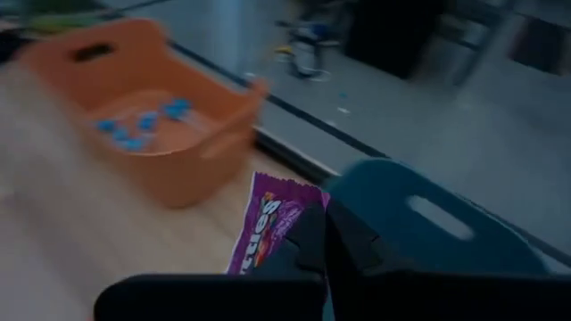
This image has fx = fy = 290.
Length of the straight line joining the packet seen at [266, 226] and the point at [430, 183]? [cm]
Just about 21.0 cm.

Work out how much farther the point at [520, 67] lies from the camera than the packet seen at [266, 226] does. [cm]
Roughly 248.6 cm.

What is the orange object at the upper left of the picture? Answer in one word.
Basket

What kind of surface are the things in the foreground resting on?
A light brown tabletop

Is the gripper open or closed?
The gripper looks closed.

